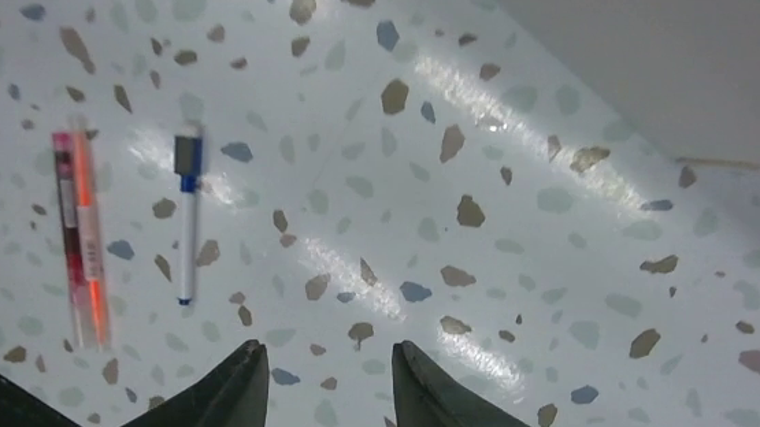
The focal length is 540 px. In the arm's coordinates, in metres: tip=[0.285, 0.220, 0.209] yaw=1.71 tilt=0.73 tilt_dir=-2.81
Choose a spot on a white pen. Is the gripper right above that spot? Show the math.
White pen: at (189, 140)
Spot straight below the gripper: (381, 266)
Gap right in the image ≈ -0.111 m
Gap up in the image ≈ 0.074 m
Image right, in the arm's axes = (cos(yaw), sin(yaw)) = (cos(1.71), sin(1.71)) = (-0.139, 0.990)
Image up, in the arm's axes = (-sin(yaw), cos(yaw)) = (-0.990, -0.139)
Move = gap right × image right + gap up × image up = -0.111 × (-0.139, 0.990) + 0.074 × (-0.990, -0.139) = (-0.058, -0.120) m
Goal = tip + move = (0.285, 0.220) + (-0.058, -0.120) = (0.227, 0.100) m
Length of the move = √((-0.058)² + (-0.120)²) = 0.133 m
Lined up (within 0.02 m)? 0.133 ≥ 0.02, so no
